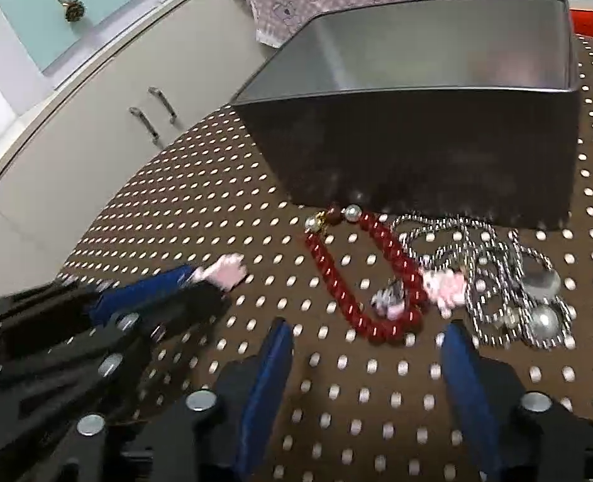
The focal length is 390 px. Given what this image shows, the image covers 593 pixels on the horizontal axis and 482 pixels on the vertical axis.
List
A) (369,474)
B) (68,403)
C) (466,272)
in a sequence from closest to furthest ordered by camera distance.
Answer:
(68,403), (369,474), (466,272)

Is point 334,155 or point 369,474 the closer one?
point 369,474

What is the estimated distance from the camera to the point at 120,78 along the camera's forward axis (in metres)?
0.702

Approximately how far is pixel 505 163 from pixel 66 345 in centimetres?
17.0

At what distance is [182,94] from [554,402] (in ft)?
3.016

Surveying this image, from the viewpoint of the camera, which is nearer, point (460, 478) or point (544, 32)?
point (460, 478)

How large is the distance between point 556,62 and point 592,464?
183mm

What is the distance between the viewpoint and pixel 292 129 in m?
0.158

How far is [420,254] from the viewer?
0.511ft

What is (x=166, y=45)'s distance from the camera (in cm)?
77.1

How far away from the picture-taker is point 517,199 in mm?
130

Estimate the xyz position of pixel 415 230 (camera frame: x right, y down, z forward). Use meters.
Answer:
(0.051, -0.004, 0.161)

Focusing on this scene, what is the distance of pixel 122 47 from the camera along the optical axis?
0.694 metres

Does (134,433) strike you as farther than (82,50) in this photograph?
No

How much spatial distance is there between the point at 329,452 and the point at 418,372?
0.043 metres

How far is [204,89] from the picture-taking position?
0.890m

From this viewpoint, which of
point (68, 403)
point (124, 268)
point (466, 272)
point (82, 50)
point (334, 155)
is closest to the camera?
point (68, 403)

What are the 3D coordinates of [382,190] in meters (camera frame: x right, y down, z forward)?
(0.037, -0.022, 0.165)

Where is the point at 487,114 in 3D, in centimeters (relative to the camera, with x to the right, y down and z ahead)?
(5.9, -4.0, 10.8)

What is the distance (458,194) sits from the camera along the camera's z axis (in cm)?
14.4

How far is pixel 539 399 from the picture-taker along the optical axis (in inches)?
2.62

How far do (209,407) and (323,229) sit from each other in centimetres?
12.0

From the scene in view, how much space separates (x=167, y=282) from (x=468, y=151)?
0.463ft
